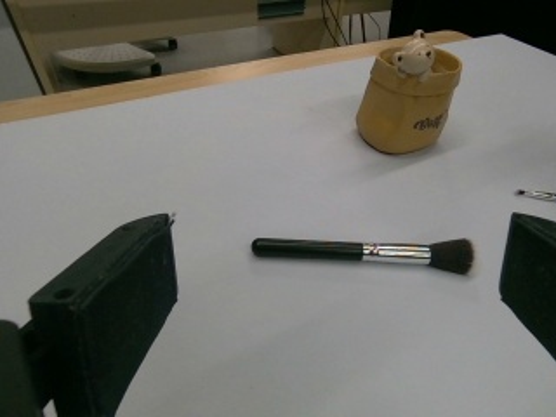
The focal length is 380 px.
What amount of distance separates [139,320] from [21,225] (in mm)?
245

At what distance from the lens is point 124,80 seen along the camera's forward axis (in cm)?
184.2

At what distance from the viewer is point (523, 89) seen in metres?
0.462

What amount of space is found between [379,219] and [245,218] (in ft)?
0.332

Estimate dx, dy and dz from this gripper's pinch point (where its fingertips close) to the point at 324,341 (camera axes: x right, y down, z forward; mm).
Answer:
(10, 67, 98)

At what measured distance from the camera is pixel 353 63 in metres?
0.509

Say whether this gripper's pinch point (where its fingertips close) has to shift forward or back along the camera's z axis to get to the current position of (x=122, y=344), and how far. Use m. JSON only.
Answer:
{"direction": "back", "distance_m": 0.037}

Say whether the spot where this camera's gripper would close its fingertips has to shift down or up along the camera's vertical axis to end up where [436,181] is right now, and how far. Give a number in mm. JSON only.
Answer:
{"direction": "up", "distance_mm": 31}

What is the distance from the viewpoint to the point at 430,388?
0.628 ft

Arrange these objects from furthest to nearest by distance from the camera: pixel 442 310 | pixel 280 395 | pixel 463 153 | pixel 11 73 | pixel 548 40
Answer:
pixel 11 73 → pixel 548 40 → pixel 463 153 → pixel 442 310 → pixel 280 395

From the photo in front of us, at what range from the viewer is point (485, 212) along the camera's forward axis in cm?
29.1

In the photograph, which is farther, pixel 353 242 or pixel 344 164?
pixel 344 164

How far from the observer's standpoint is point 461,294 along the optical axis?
0.234 meters

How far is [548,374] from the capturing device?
0.196 m

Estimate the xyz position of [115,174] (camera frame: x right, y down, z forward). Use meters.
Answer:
(-0.134, -0.028, 0.319)

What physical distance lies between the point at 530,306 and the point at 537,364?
0.532 feet

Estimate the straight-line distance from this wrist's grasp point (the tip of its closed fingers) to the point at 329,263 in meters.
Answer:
0.144

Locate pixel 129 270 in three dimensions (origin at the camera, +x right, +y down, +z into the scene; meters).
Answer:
(-0.030, 0.012, 0.077)

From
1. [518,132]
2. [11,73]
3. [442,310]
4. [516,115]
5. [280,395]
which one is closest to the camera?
[280,395]

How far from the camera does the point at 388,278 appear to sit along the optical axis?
243 millimetres

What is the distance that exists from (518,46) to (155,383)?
2.272 feet

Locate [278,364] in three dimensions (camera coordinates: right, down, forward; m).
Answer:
(0.001, 0.083, 0.202)

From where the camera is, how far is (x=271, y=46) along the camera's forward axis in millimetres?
2221

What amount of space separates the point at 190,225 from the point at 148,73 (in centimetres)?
182.6

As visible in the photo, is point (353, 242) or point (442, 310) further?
point (353, 242)

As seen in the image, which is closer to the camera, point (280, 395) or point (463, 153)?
point (280, 395)

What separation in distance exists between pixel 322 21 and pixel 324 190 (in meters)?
1.571
